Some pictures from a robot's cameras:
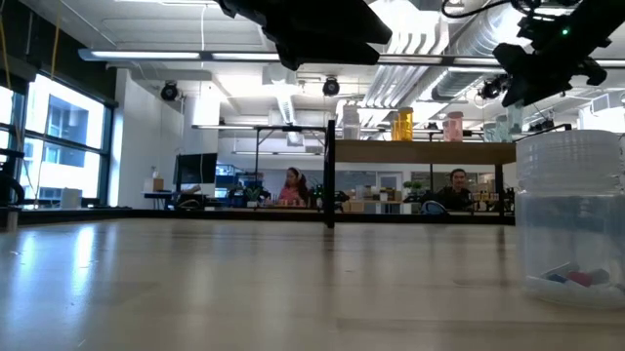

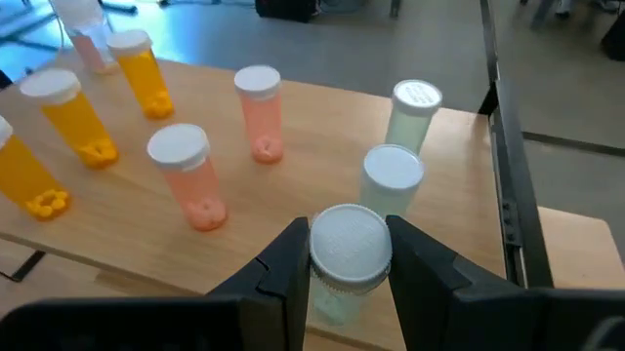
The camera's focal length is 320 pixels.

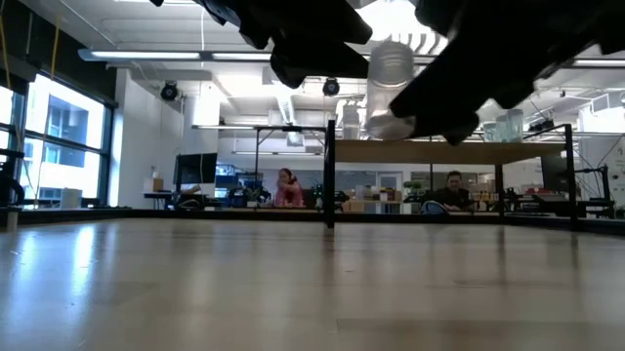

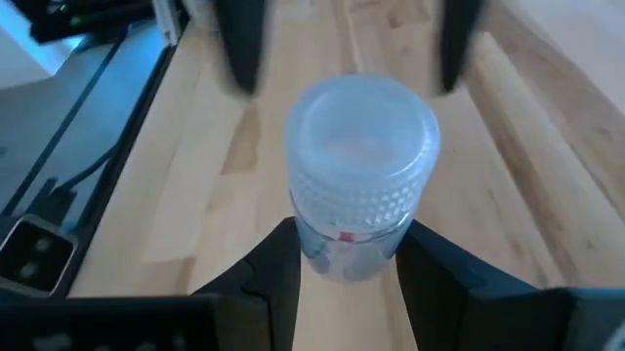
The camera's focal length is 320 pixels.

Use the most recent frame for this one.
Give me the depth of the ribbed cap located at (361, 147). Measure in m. 0.064 meters.
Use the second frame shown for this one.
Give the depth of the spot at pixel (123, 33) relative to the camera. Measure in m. 0.209 meters.
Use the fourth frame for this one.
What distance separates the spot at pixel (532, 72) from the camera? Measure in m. 0.256 meters.
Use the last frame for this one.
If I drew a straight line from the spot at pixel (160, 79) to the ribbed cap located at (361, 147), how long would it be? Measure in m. 0.378 meters.
